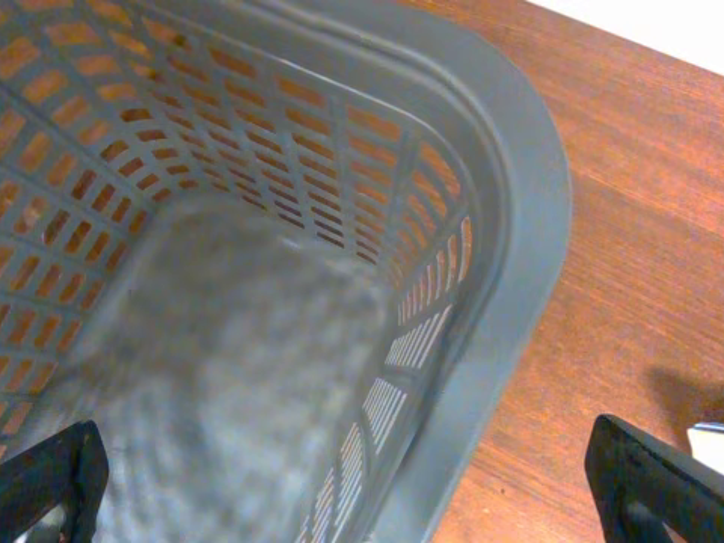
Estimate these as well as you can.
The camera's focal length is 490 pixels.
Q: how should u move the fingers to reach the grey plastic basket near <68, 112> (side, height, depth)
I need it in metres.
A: 0.173 m to the left / 0.029 m up / 0.241 m forward
